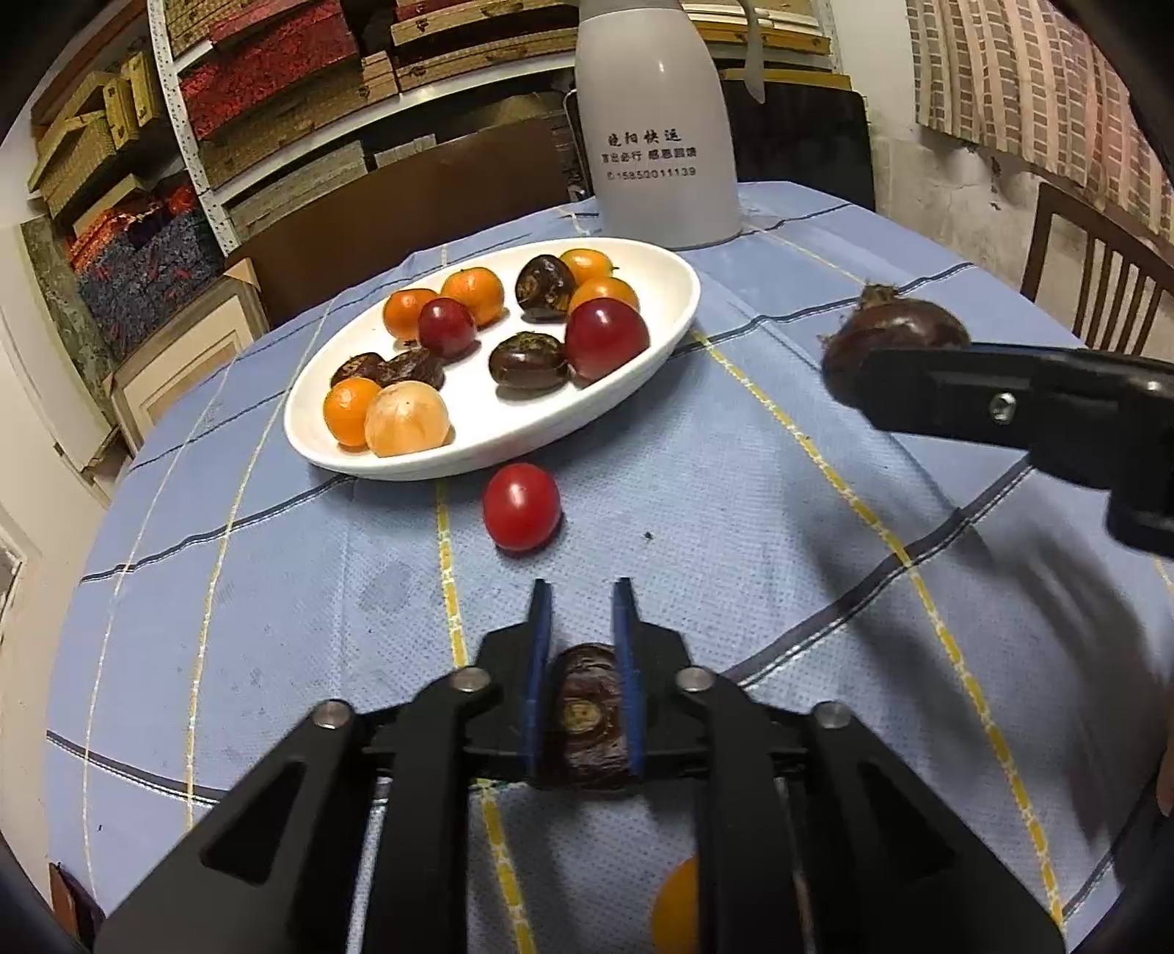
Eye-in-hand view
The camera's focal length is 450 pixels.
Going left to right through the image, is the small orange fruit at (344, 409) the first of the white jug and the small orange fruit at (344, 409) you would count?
Yes
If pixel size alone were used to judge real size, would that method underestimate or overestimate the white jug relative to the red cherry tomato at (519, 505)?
Underestimate
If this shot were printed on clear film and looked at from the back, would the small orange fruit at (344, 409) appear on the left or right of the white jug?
Right
